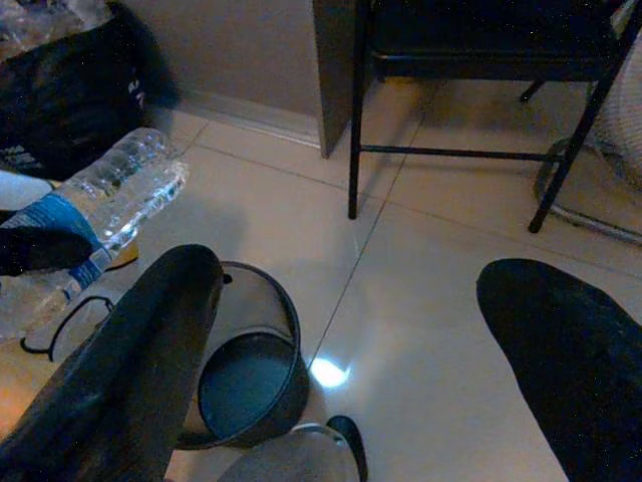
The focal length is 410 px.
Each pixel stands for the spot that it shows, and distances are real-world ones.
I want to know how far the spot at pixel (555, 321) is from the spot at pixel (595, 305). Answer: 0.3 inches
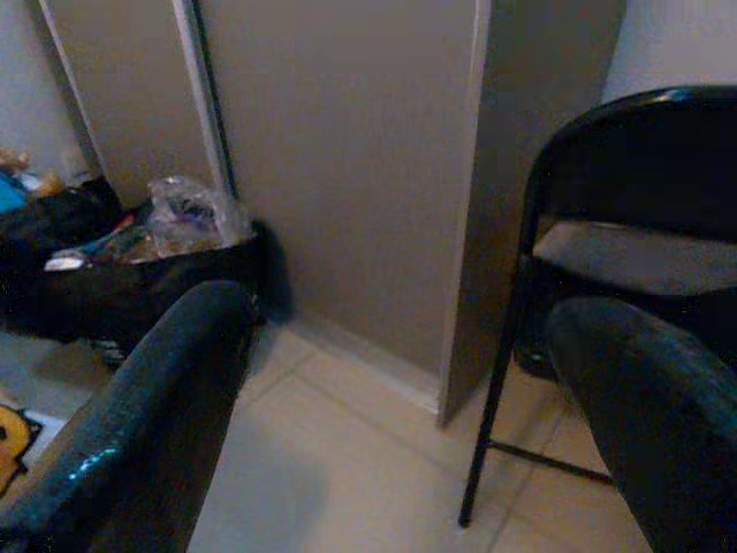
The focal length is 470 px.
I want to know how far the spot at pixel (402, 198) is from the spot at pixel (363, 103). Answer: 6.6 inches
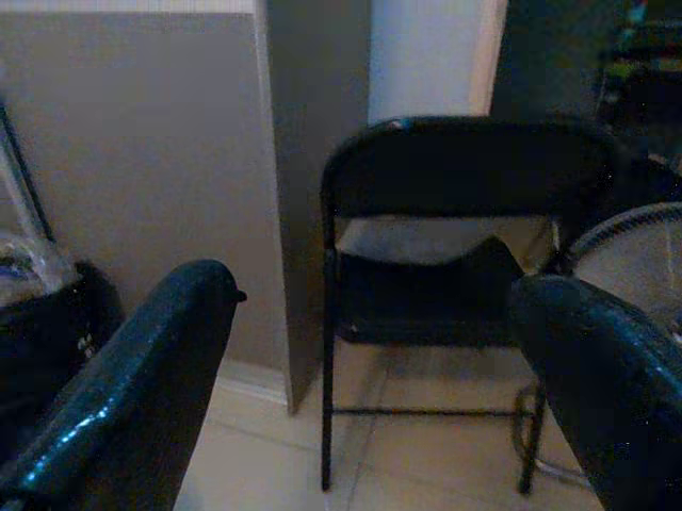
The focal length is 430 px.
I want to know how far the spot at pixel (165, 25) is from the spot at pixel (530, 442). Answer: 38.1 inches
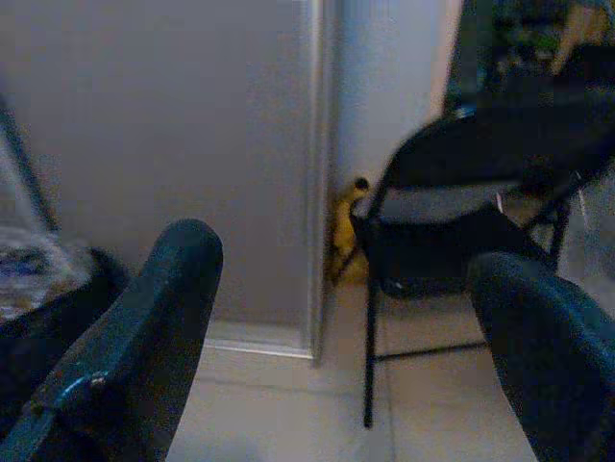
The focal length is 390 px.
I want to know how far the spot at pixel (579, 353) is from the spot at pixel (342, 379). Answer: 38.9 inches
